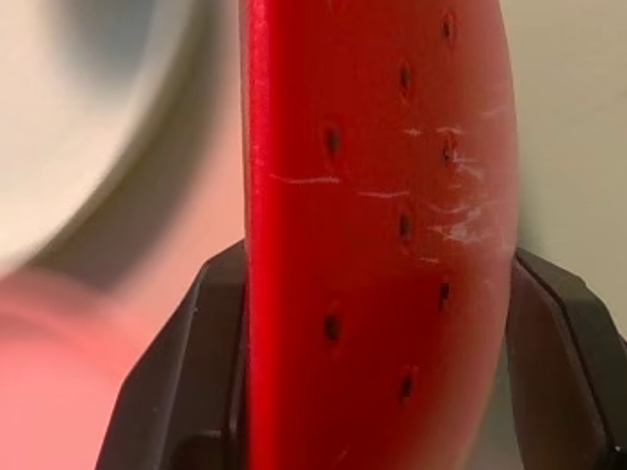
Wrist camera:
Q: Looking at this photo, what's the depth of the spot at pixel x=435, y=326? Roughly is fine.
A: 9cm
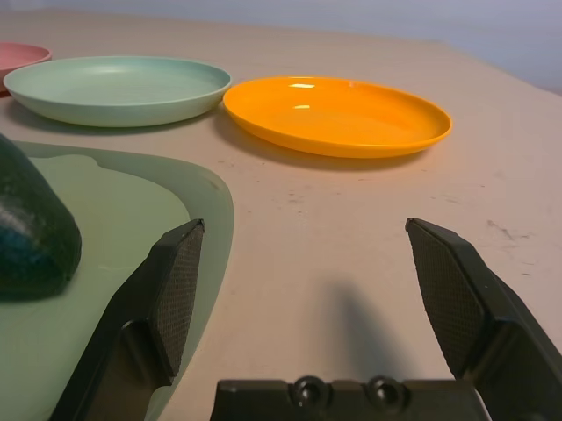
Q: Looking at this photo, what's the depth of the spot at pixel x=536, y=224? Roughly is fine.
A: 21cm
